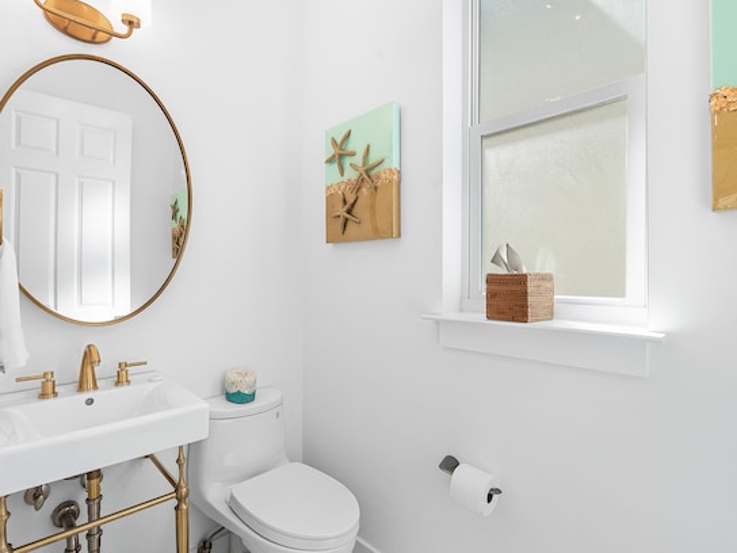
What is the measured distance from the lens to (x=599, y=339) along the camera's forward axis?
1.10m

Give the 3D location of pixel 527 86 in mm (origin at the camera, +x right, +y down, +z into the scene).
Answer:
(506, -608, 1412)

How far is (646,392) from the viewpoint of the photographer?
3.46 ft

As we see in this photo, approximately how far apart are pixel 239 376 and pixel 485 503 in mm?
997

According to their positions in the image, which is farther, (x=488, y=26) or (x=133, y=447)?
(x=488, y=26)

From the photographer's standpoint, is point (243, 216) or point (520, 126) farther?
point (243, 216)

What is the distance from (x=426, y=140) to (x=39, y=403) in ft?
4.85

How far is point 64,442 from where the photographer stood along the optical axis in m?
1.00

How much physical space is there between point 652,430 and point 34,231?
1816 mm

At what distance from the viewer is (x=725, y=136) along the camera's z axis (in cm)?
93

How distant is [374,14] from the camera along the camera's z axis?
1697 mm

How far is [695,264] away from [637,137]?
1.24 feet

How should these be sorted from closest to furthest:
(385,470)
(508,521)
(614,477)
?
(614,477)
(508,521)
(385,470)

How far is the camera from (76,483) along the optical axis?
1396mm

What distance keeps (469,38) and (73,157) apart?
4.64 feet

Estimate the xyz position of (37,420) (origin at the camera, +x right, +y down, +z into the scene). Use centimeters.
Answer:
(-98, 42, 123)

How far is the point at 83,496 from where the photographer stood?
1.42m

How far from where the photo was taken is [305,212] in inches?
79.3

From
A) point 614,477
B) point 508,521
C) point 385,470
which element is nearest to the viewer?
point 614,477

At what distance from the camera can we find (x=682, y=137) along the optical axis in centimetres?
101

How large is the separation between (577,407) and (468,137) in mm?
934

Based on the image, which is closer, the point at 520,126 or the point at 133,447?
the point at 133,447

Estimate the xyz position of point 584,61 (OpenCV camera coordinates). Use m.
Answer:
(0.62, -0.62, 1.29)
